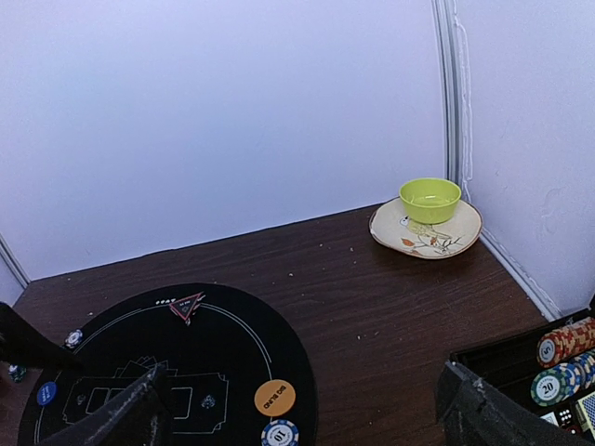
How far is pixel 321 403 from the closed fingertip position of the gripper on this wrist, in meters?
0.26

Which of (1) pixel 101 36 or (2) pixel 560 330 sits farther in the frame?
(1) pixel 101 36

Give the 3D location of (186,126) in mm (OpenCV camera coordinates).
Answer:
(-217, -176, 549)

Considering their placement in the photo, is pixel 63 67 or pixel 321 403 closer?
pixel 321 403

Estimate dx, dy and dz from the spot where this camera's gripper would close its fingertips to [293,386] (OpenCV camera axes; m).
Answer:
(-0.012, 0.139, 0.241)

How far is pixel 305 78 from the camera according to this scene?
0.53m

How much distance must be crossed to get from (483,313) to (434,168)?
0.36 meters

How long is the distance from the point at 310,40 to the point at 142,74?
1.025 feet

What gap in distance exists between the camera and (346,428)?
0.912 ft

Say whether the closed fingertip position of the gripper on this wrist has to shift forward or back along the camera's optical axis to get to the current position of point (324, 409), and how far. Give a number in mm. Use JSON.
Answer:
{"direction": "forward", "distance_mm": 211}

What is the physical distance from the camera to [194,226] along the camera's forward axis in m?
0.65

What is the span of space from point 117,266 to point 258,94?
0.50 meters

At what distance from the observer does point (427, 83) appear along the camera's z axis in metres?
0.55

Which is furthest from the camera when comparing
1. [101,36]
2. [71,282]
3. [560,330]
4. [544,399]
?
[71,282]

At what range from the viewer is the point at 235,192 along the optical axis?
0.62 meters

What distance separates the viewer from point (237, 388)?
342mm

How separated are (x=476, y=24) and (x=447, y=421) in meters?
0.57

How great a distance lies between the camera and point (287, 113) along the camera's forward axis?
0.56 metres

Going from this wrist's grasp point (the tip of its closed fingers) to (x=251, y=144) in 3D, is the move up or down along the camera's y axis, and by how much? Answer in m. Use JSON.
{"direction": "up", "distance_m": 0.198}

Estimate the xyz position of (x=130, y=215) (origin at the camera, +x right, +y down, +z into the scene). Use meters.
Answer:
(-0.374, -0.012, 0.620)

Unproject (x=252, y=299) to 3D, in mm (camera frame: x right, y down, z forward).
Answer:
(-77, 123, 477)

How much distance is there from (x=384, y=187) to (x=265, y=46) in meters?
0.36

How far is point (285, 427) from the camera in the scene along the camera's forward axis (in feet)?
0.93

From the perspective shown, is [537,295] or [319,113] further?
[319,113]

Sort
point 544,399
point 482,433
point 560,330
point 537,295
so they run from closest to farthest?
point 482,433 → point 544,399 → point 560,330 → point 537,295

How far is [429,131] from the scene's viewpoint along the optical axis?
59.3 cm

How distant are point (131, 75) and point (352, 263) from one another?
52.6cm
